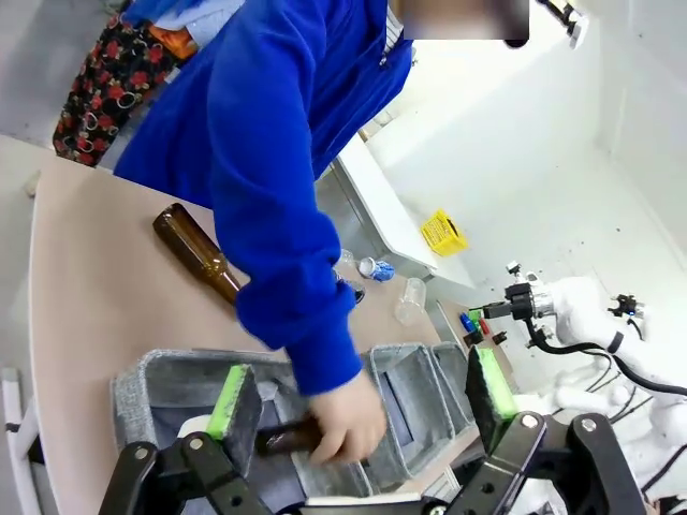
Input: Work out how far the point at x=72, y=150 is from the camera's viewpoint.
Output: 1092 mm
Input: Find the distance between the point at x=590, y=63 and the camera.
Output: 1866 mm
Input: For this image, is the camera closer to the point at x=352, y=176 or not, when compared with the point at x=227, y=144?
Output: no
